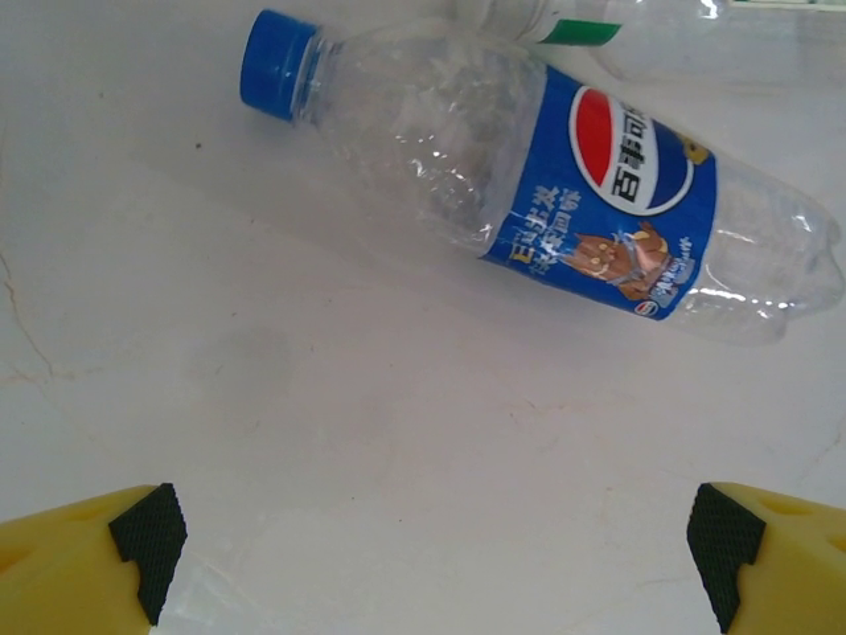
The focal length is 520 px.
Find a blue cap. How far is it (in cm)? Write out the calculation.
Position in the image: (280, 39)
Edge pixels: (245, 55), (299, 71)
Size in the image = sqrt((299 - 245)**2 + (71 - 55)**2) = 56 px
Actual size ~ 1.6 cm
Distance = focal length * actual size / size in the image = 520 * 1.6 / 56 = 14.9 cm
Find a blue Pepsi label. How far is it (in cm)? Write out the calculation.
Position in the image: (610, 224)
Edge pixels: (581, 294), (643, 114)
Size in the image = sqrt((643 - 581)**2 + (294 - 114)**2) = 190 px
Actual size ~ 6.9 cm
Distance = focal length * actual size / size in the image = 520 * 6.9 / 190 = 18.9 cm
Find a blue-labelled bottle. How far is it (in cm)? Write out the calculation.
Position in the image: (538, 172)
Edge pixels: (495, 262), (585, 86)
Size in the image = sqrt((585 - 495)**2 + (262 - 86)**2) = 198 px
Actual size ~ 6.9 cm
Distance = focal length * actual size / size in the image = 520 * 6.9 / 198 = 18.1 cm
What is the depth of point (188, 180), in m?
0.18
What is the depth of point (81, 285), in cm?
16.4
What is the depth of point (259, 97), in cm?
15.9
